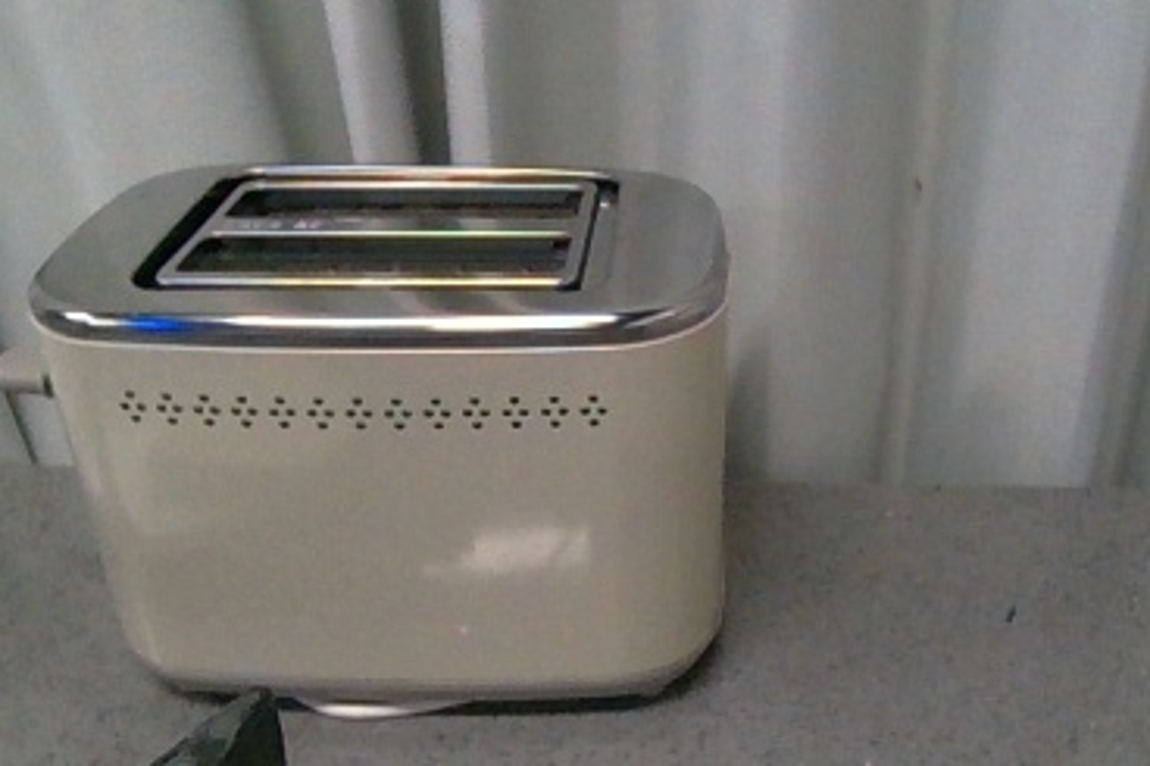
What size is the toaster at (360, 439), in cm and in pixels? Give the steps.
Actual size ~ 23.7 cm
Edge pixels: (69, 436), (722, 443)
Size in the image = sqrt((722 - 69)**2 + (443 - 436)**2) = 653 px
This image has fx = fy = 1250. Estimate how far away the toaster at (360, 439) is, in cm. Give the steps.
Depth = focal length * actual size / size in the image = 1250 * 23.7 / 653 = 45.4 cm
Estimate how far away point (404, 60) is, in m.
0.60
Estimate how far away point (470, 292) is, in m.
0.43
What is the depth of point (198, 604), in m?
0.48
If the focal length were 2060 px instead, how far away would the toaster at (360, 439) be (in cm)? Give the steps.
Depth = focal length * actual size / size in the image = 2060 * 23.7 / 653 = 74.8 cm
